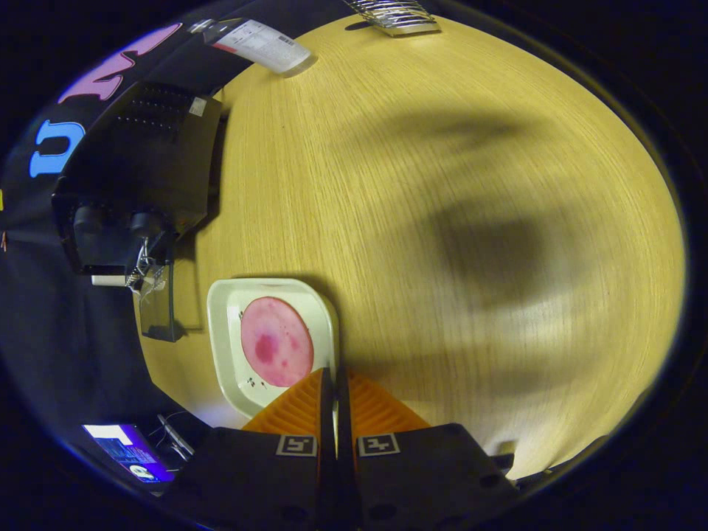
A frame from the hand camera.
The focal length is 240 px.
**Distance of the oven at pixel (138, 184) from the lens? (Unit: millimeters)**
143 millimeters.

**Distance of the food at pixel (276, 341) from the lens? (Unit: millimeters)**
165 millimeters.

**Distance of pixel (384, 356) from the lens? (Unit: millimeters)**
140 millimeters.

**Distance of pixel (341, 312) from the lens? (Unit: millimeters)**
157 millimeters.

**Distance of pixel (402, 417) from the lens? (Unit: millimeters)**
83 millimeters.

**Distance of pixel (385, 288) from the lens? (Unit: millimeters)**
141 millimeters.

